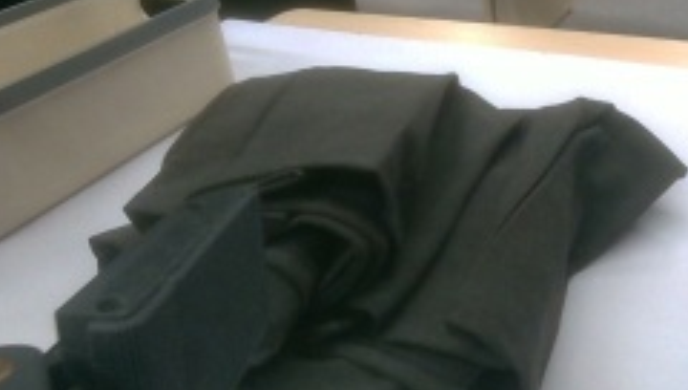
Check whether the distance from the camera to the spot at 388,239 exceeds 0.1 metres. Write 1 for yes and 0 for no.
1
What distance is there between the cloth seen at 414,248 and the spot at 313,124? Give it in meters. Just the number.
0.085
Give me the depth of the cloth seen at 414,248. Give it in meters. Just the number.
0.276
Which one is more distant from the lens: the spot at 27,110 or the spot at 313,124?
spot at 27,110
How far does the camera sit from the spot at 164,184? Give it in meters. Just the number.
0.318
